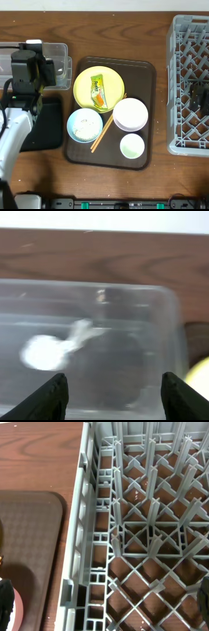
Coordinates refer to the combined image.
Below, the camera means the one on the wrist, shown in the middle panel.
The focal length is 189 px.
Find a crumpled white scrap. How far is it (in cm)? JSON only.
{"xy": [44, 352], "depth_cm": 25.5}
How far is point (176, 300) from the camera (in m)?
0.32
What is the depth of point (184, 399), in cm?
6.7
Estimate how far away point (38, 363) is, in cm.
25.6
